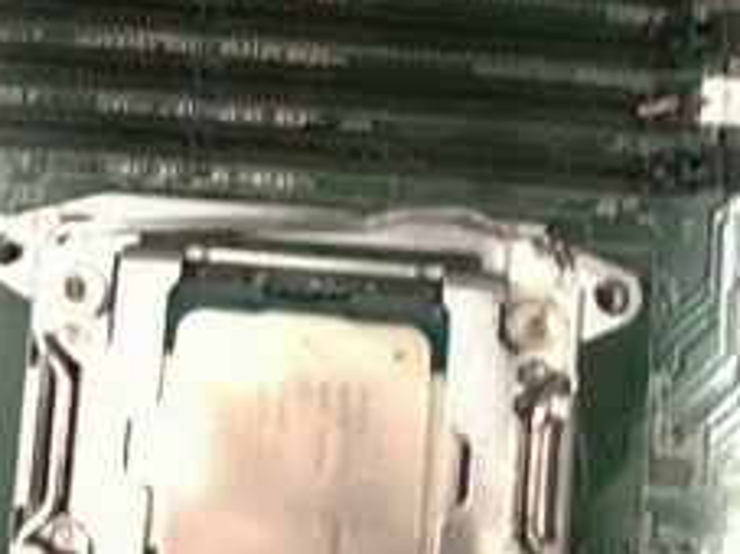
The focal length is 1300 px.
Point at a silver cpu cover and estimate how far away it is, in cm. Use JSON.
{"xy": [288, 405], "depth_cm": 19.1}
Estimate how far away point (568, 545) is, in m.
0.195
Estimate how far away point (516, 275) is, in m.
0.198
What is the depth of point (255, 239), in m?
0.199
